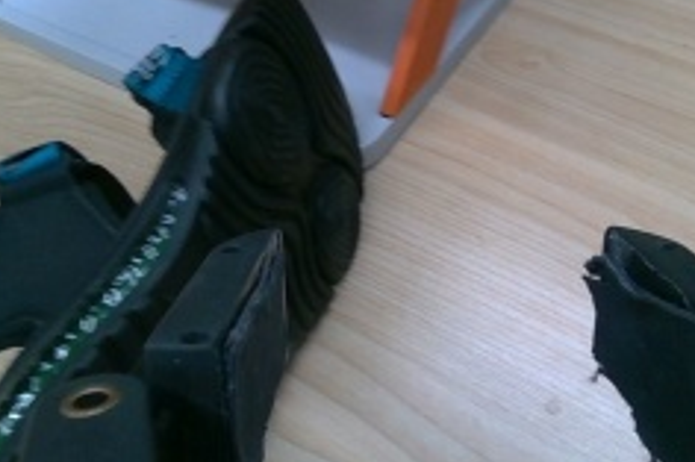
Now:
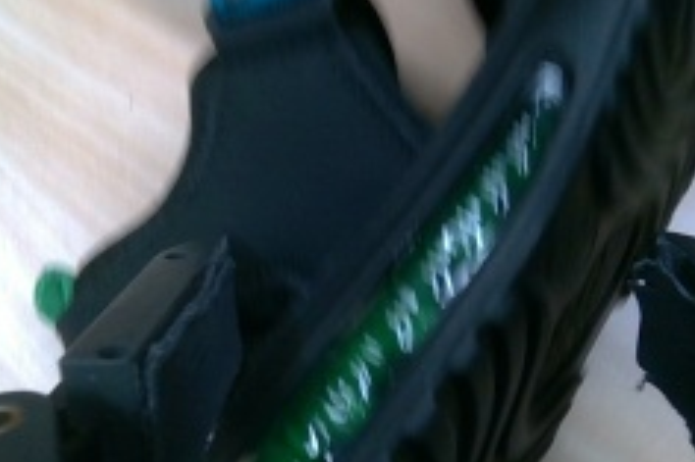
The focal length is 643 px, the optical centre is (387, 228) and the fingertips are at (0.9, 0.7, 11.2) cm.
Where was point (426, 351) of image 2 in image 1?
[98, 330]
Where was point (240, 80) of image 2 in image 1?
[10, 213]
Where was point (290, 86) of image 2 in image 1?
[44, 212]
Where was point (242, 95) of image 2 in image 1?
[11, 221]
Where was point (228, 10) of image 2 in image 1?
[5, 174]
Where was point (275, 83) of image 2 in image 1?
[36, 212]
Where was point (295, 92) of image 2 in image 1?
[48, 214]
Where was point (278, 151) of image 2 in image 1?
[36, 248]
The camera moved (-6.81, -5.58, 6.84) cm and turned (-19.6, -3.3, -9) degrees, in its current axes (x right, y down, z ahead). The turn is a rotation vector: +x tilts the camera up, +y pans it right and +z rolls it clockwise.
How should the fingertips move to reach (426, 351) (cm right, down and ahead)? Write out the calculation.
In image 1: (98, 330)
Lens distortion: small
With the camera's turn undone = (98, 330) rotated by (19.6, 3.3, 9) degrees = (142, 65)
Disparity in y = 65 - 351 = -286 px
Pixels from centre = 65 - 228 = -163 px
Depth = (focal length * move down - pixels from centre * move ahead) / disparity = (643 * (-5.58) - (-163) * 6.84) / (-286) = (-3587.94 - (-1114.92)) / (-286) = -2473.02 / (-286) = 8.6 cm
Right of the camera = (x - centre x) * depth / focal length = (426 - 387) * 8.6 / 643 = 0.5 cm
Down from the camera = (y - centre y) * depth / focal length = (351 - 228) * 8.6 / 643 = 1.6 cm
From the fingertips = (right, down, depth) - fingertips = (0.5, 1.6, 8.6) - (0.9, 0.7, 11.2) = (-0.4, 0.9, -2.6) cm
Would closing now pinch that exact spot? maybe
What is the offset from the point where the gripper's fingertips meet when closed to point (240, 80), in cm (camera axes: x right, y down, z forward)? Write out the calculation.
In image 1: (10, 213)
Lens distortion: small
With the camera's turn undone = (10, 213) rotated by (19.6, 3.3, 9) degrees = (54, -74)
Disparity in x = 54 - 240 = -186 px
Pixels from centre = 54 - 387 = -333 px
Depth = (focal length * move right - pixels from centre * move ahead) / disparity = (643 * (-6.81) - (-333) * 6.84) / (-186) = (-4378.83 - (-2277.72)) / (-186) = -2101.11 / (-186) = 11.3 cm
Right of the camera = (x - centre x) * depth / focal length = (240 - 387) * 11.3 / 643 = -2.6 cm
Down from the camera = (y - centre y) * depth / focal length = (80 - 228) * 11.3 / 643 = -2.6 cm
From the fingertips = (right, down, depth) - fingertips = (-2.6, -2.6, 11.3) - (0.9, 0.7, 11.2) = (-3.5, -3.3, 0.1) cm
Would closing now pinch that exact spot? no
